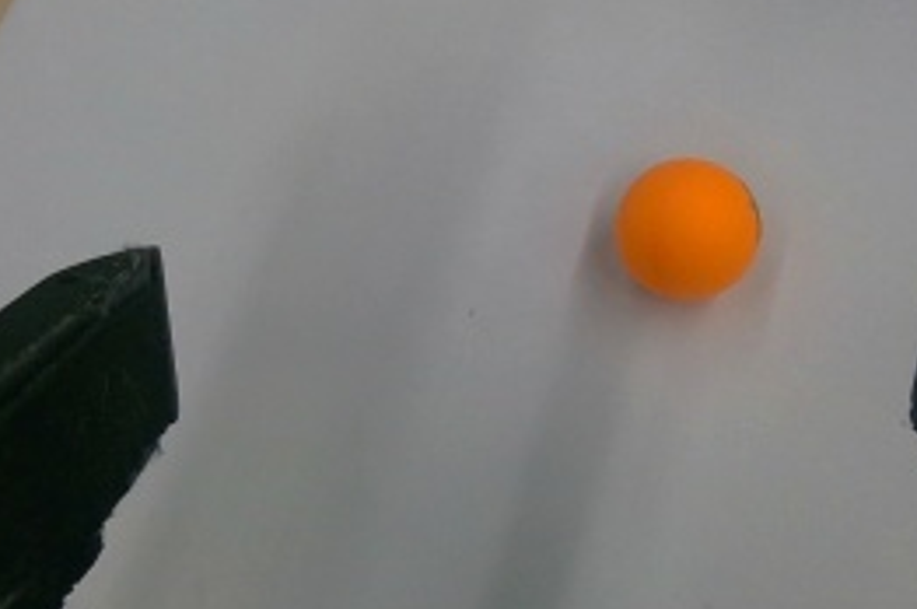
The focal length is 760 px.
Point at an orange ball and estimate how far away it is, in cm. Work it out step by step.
Location: (691, 229)
Edge pixels: (637, 279), (738, 178)
Size in pixels = √((738 - 637)² + (279 - 178)²) = 143 px
Physical size ≈ 3.9 cm
Distance = focal length · physical size / size in pixels = 760 · 3.9 / 143 = 20.7 cm
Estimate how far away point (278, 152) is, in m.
0.285
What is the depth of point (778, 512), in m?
0.209
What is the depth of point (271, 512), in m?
0.236
